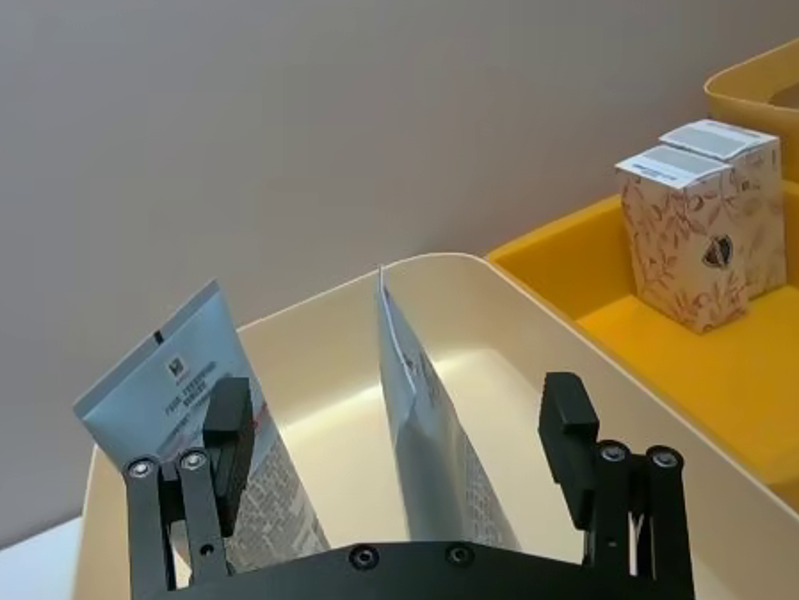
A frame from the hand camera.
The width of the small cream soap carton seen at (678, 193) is 6.5 centimeters.
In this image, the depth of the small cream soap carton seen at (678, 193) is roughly 37.8 centimeters.
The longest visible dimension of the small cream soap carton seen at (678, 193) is 10.9 centimeters.
